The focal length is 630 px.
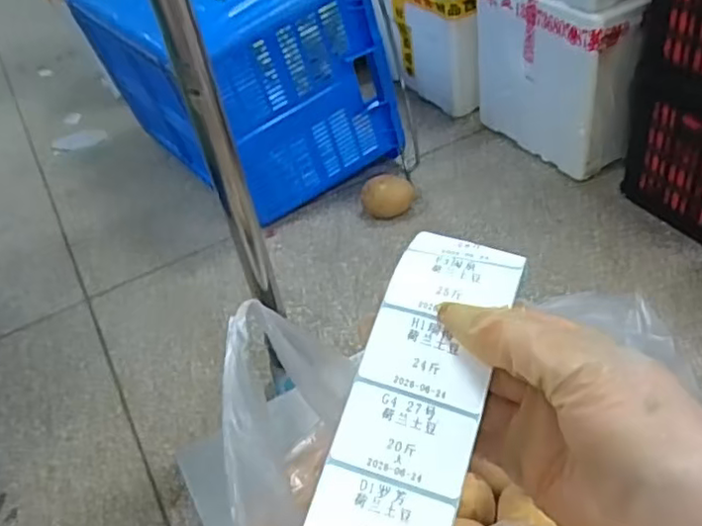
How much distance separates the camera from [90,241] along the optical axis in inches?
53.48

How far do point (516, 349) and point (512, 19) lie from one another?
116.0 centimetres

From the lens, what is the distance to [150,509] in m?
0.873

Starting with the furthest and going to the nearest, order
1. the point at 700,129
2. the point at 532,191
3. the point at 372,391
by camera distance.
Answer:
the point at 532,191, the point at 700,129, the point at 372,391

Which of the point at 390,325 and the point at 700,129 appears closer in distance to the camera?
the point at 390,325

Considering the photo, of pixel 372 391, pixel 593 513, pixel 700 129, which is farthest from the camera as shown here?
pixel 700 129

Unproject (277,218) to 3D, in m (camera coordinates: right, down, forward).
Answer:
(-0.150, -0.093, 1.319)

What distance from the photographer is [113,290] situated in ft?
4.042

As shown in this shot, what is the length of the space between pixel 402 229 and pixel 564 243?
309 mm

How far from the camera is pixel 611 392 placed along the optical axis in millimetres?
202

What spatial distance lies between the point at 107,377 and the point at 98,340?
0.096m

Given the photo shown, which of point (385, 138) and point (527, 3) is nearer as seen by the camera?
point (527, 3)

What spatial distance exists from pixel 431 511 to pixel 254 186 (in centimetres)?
107.7

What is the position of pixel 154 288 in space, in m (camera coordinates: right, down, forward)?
(-0.368, 0.048, 1.221)

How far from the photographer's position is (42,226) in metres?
1.418

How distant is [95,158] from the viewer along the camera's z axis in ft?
5.333

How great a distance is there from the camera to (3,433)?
101.4 cm

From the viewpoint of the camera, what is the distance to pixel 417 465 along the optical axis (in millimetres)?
235

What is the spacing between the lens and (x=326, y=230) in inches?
49.84

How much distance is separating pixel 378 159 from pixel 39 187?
822 millimetres

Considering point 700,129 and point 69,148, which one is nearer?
point 700,129

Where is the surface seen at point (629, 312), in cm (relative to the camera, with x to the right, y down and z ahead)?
(23.2, 4.2, 51.5)

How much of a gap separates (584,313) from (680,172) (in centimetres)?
72.4
